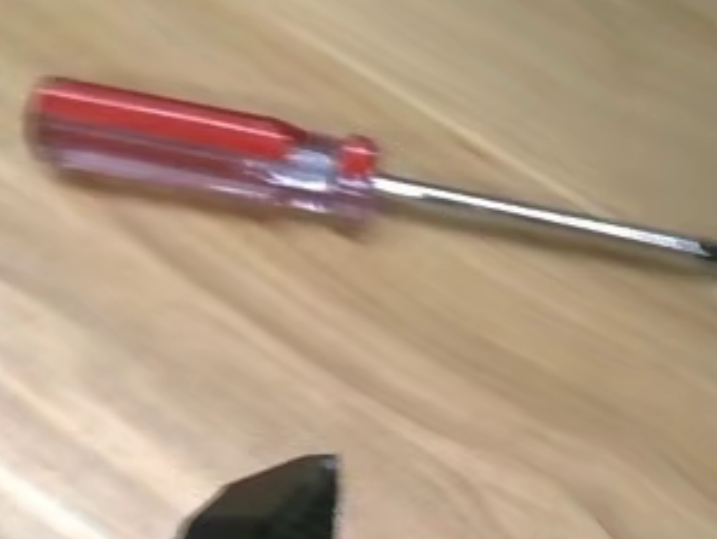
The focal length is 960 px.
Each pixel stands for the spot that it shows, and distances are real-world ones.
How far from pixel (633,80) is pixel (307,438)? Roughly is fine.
about 14 centimetres

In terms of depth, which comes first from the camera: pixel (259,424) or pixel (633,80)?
pixel (259,424)

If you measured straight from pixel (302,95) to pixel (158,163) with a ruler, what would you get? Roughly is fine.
about 5 centimetres

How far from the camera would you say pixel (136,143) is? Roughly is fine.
about 25 centimetres

